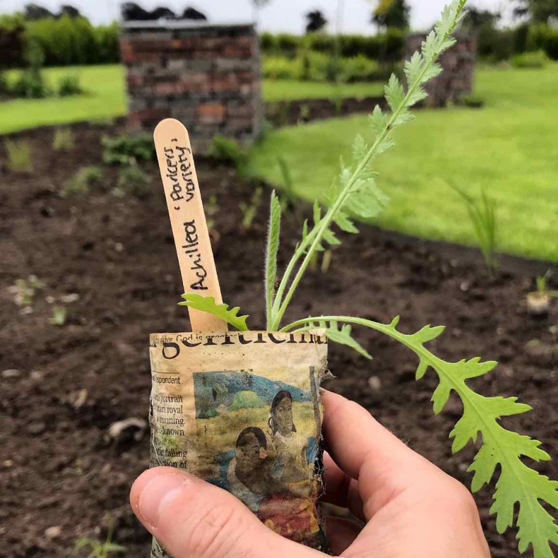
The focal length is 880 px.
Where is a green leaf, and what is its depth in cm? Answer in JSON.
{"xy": [492, 442], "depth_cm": 40.4}
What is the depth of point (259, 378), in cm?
39.4
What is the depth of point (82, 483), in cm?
63.9
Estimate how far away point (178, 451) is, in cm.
40.0
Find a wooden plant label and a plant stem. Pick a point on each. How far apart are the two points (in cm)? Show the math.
Wooden plant label: at (187, 220), depth ~ 39.1 cm
Plant stem: at (343, 195), depth ~ 43.5 cm
Difference across the image ~ 7.3 cm
Depth difference = 43.5 - 39.1 = 4.4 cm
Total distance = sqrt(difference across the image**2 + depth difference**2) = sqrt(7.3**2 + 4.4**2) = 8.5 cm
